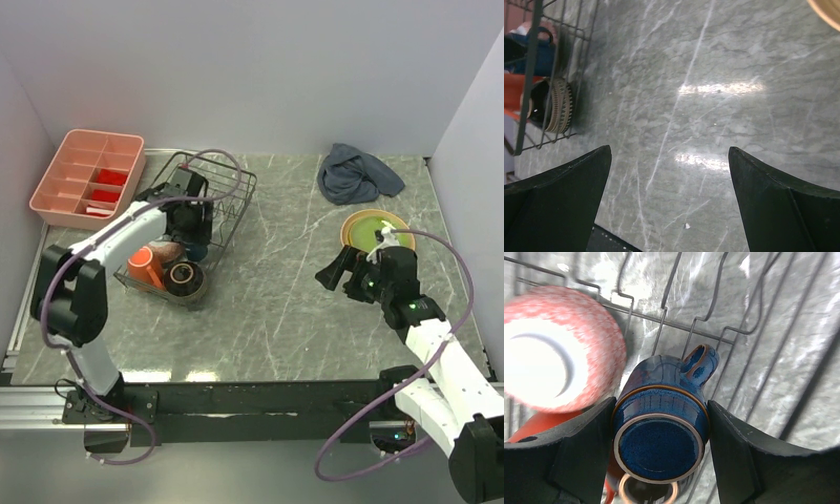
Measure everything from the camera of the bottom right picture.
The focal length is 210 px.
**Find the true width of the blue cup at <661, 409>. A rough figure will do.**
56 mm

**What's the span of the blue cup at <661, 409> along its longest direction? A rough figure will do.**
89 mm

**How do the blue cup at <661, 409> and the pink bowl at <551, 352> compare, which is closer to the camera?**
the blue cup

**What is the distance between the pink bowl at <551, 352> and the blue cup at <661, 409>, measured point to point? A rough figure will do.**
92 mm

